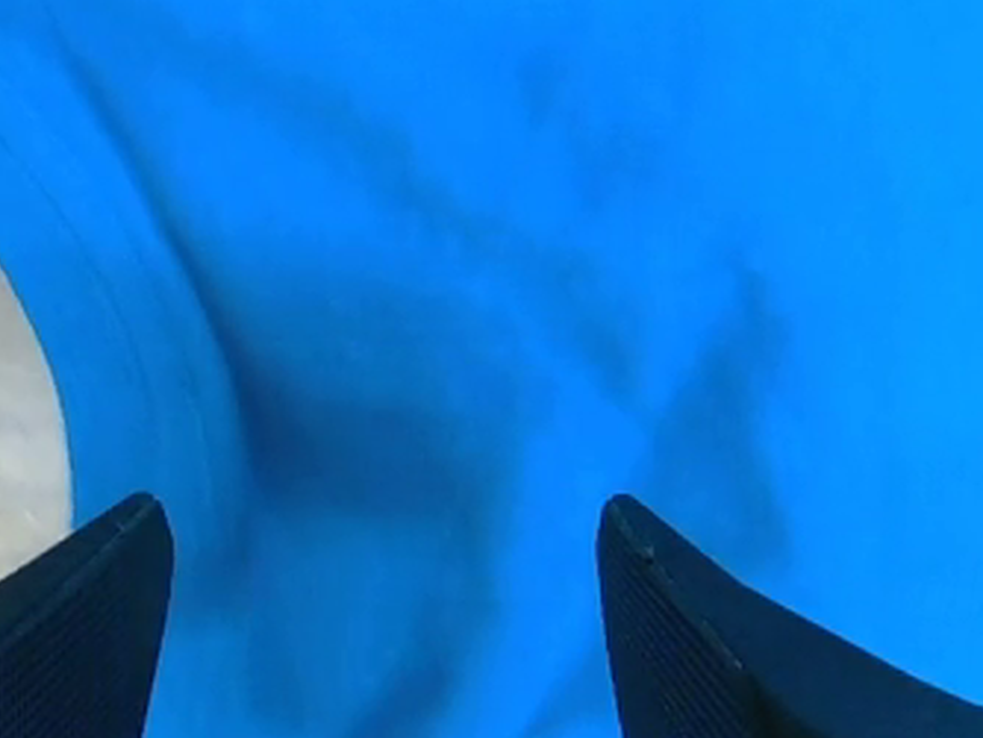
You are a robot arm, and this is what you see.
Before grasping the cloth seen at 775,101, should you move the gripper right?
yep
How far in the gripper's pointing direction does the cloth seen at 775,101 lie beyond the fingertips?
around 5.9 cm
